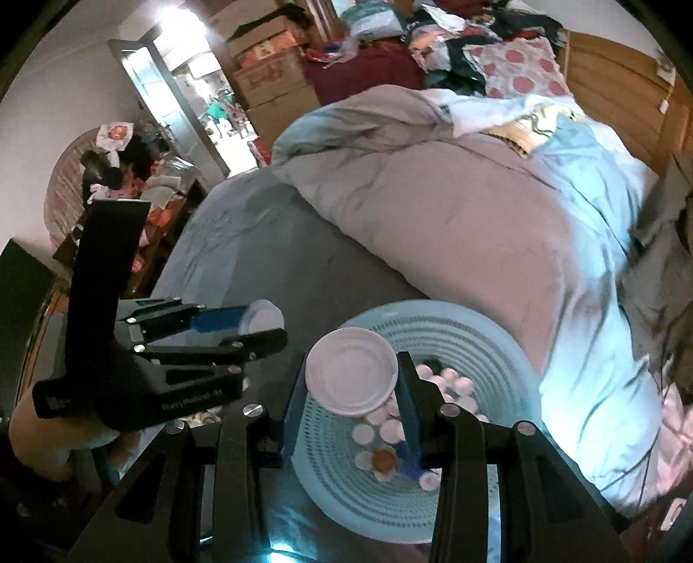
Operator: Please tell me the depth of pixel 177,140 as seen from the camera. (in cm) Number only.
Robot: 155
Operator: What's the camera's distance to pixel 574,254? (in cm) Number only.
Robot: 32
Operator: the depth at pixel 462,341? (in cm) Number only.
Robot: 37
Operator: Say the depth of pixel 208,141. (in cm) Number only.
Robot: 208
